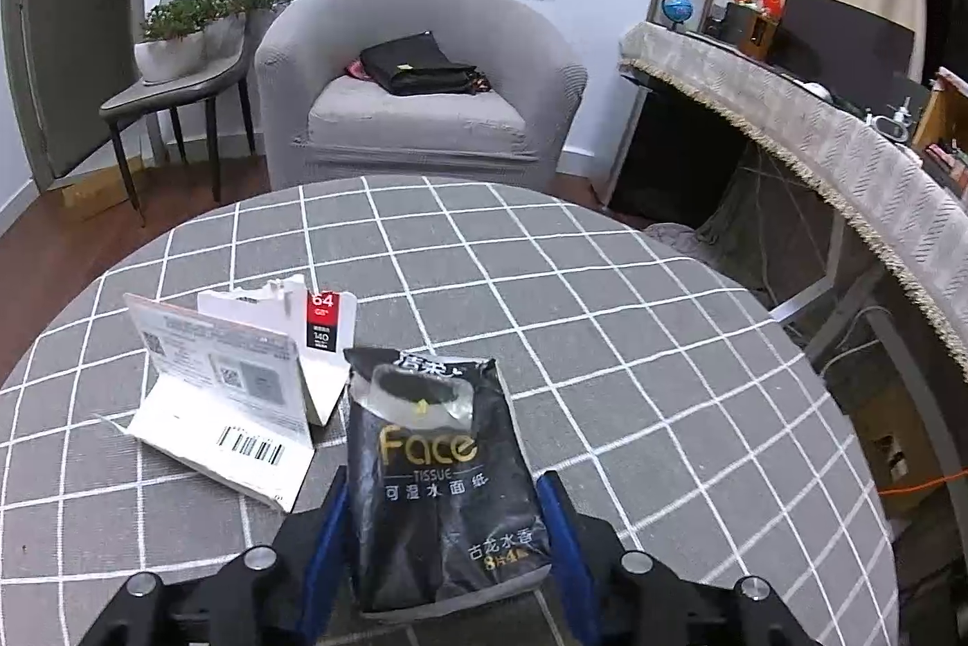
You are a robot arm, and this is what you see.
### How broad is the tissue pack at (440, 473)?
(A) 50 mm
(B) 16 mm
(C) 28 mm
A

### which one closer to camera, the desk at (658, 396) or the tissue pack at (440, 473)?
(A) the tissue pack
(B) the desk
A

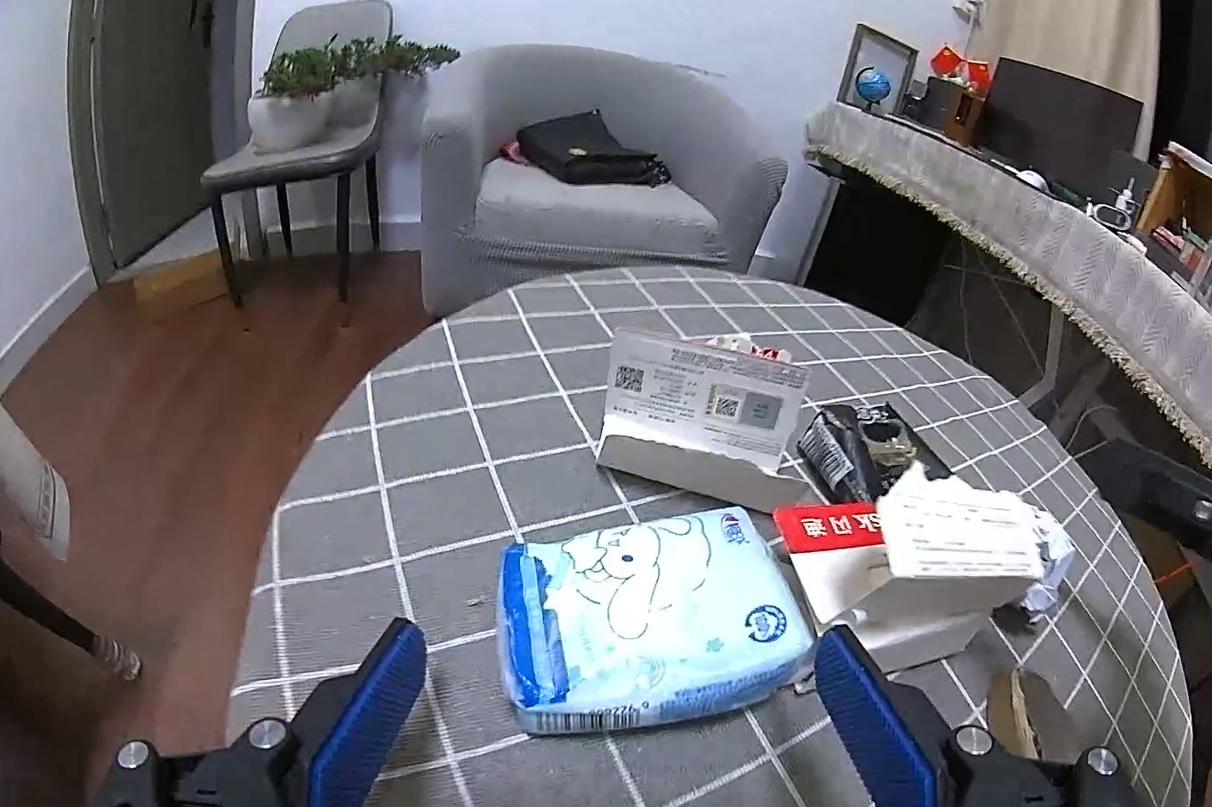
### How broad is the blue tissue pack at (648, 627)?
(A) 39 mm
(B) 151 mm
(C) 20 mm
(D) 77 mm
D

### which one closer to camera, the opened carton at (699, 429) or the blue tissue pack at (648, 627)?
(A) the opened carton
(B) the blue tissue pack
B

